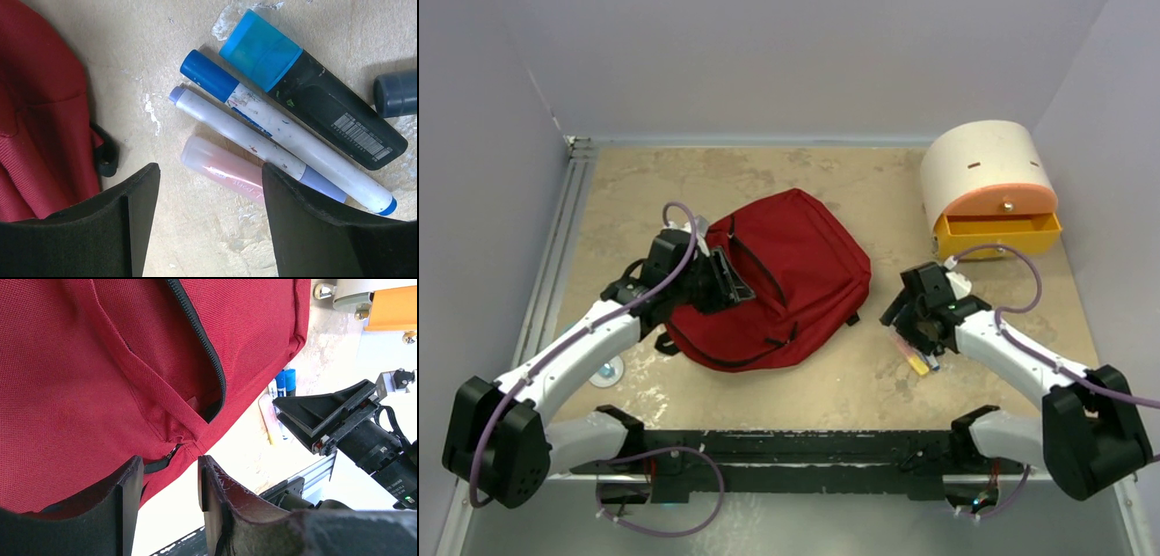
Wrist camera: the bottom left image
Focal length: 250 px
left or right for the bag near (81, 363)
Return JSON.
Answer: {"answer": "left"}
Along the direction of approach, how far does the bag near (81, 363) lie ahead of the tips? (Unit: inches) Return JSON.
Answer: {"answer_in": 2.6}
